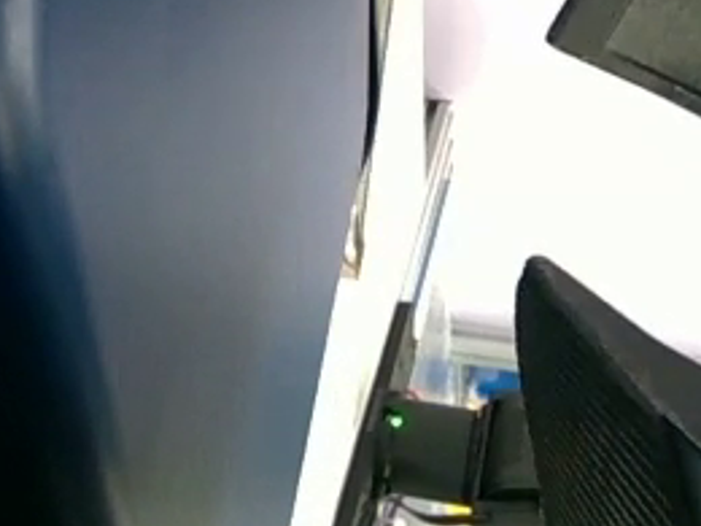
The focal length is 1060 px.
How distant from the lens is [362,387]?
672 mm

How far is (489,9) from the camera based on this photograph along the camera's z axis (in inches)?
32.36

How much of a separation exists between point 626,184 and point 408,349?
28.0cm

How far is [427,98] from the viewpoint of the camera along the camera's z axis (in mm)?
892

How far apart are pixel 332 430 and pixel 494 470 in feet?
0.450

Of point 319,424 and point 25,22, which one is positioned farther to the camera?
point 319,424

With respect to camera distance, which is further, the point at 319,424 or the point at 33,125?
the point at 319,424

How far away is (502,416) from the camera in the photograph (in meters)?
0.692

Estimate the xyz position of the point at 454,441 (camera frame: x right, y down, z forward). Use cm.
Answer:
(6.6, 11.2, 69.4)

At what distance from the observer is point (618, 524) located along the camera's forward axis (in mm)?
100

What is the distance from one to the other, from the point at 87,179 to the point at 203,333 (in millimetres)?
39

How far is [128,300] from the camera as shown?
79mm

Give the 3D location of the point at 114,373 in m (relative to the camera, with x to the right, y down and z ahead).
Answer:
(-0.017, 0.008, 0.077)

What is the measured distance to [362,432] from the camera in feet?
2.232

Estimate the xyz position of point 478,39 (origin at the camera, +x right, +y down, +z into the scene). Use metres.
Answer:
(0.104, -0.182, 0.848)

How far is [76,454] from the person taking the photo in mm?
76

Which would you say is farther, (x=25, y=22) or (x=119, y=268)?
(x=119, y=268)

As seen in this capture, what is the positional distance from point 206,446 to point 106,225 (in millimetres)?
46

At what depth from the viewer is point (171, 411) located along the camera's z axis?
0.314 feet

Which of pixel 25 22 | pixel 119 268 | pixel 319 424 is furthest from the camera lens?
pixel 319 424

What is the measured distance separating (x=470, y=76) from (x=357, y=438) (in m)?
0.348

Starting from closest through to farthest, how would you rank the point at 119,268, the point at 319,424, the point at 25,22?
the point at 25,22 < the point at 119,268 < the point at 319,424
